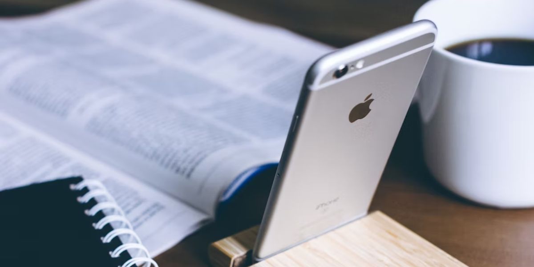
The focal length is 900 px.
Q1. Estimate how far from the lens the silver iphone is.
A1. 43.1 centimetres

Q2. how long the silver iphone in real life
A2. 13.6 centimetres

